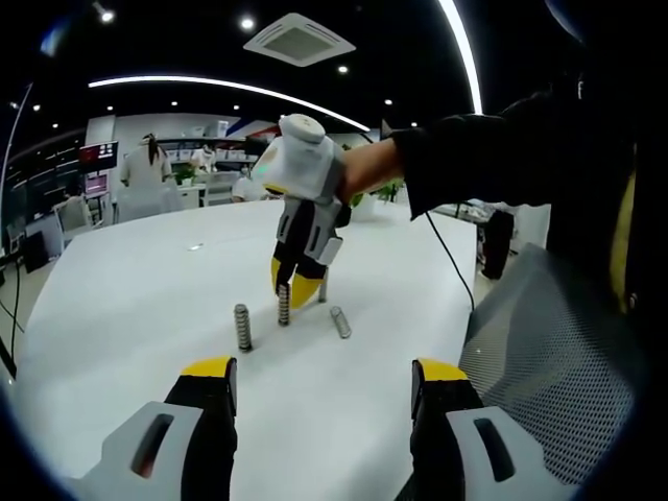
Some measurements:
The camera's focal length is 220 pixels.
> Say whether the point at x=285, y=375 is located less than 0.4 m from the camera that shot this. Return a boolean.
True
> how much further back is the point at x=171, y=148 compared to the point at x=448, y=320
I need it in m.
Approximately 3.47 m.
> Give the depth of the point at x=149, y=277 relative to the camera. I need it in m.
About 0.32 m.
